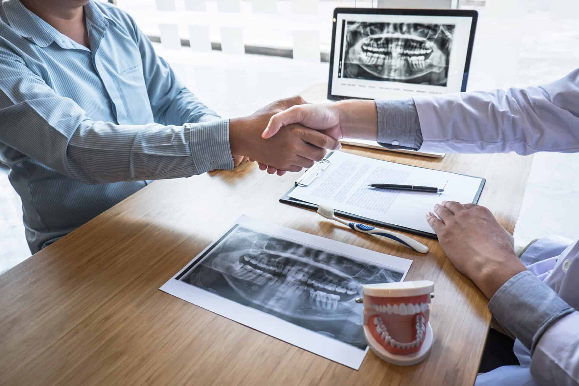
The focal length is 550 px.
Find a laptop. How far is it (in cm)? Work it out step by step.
Pixel: (399, 55)
Edges: (329, 68), (473, 42)
Apparent size = sqrt((473 - 329)**2 + (68 - 42)**2) = 146 px
Actual size ~ 31.4 cm
Depth = focal length * actual size / apparent size = 550 * 31.4 / 146 = 118.3 cm
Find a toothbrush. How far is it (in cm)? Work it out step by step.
Pixel: (373, 230)
Edges: (318, 210), (428, 250)
Apparent size = sqrt((428 - 318)**2 + (250 - 210)**2) = 117 px
Actual size ~ 17.1 cm
Depth = focal length * actual size / apparent size = 550 * 17.1 / 117 = 80.4 cm
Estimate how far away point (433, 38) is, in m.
1.146
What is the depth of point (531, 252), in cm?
97.6
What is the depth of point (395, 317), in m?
0.625
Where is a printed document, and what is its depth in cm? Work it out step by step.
Pixel: (385, 202)
Edges: (296, 186), (475, 195)
Apparent size = sqrt((475 - 296)**2 + (195 - 186)**2) = 179 px
Actual size ~ 29.9 cm
Depth = focal length * actual size / apparent size = 550 * 29.9 / 179 = 91.9 cm
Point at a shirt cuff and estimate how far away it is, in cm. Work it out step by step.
Pixel: (527, 307)
Edges: (495, 293), (556, 321)
Apparent size = sqrt((556 - 495)**2 + (321 - 293)**2) = 67 px
Actual size ~ 8.3 cm
Depth = focal length * actual size / apparent size = 550 * 8.3 / 67 = 68.1 cm
